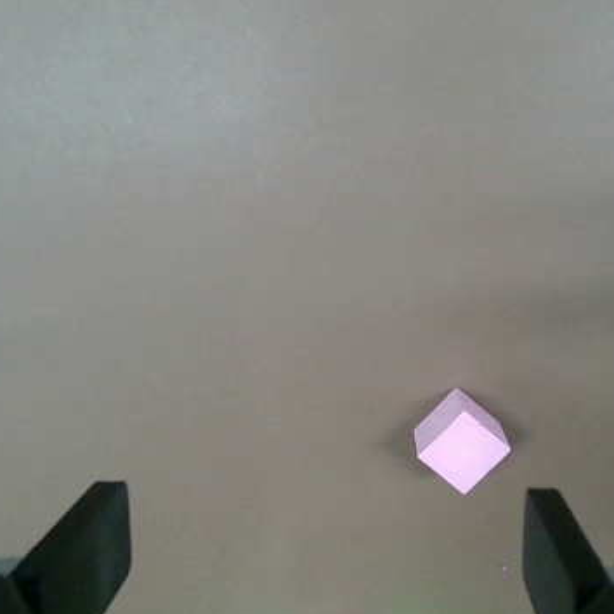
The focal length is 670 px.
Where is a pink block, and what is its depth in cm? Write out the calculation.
Location: (458, 439)
Endpoints: (430, 413), (490, 470)
Span in the image = √((490 − 430)² + (470 − 413)²) = 83 px
Actual span ≈ 7.8 cm
Distance from the camera = focal length × actual span ÷ span in the image = 670 × 7.8 ÷ 83 = 63.0 cm
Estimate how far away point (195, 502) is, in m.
0.698
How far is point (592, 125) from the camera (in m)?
0.617
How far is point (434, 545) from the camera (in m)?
0.705
